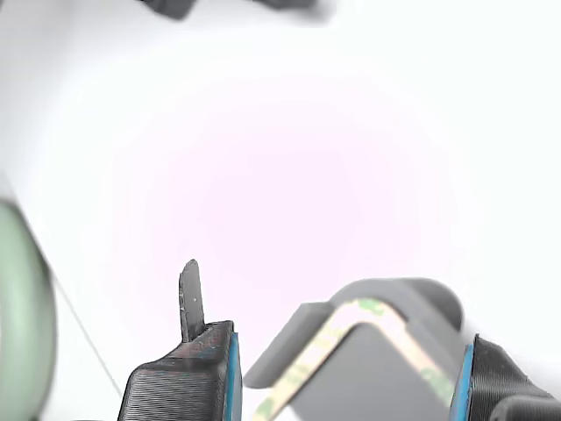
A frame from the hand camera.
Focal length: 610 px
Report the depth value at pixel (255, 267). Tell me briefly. I'd estimate 375mm.
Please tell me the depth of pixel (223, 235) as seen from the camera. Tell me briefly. 392mm or so.
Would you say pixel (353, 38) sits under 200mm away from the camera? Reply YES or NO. NO
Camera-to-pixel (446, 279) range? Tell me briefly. Pixel (446, 279) sits about 302mm away.
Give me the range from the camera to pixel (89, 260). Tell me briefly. The depth is 480mm.
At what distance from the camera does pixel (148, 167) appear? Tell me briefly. Pixel (148, 167) sits about 441mm away.
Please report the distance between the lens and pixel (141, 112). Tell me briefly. Around 451mm.
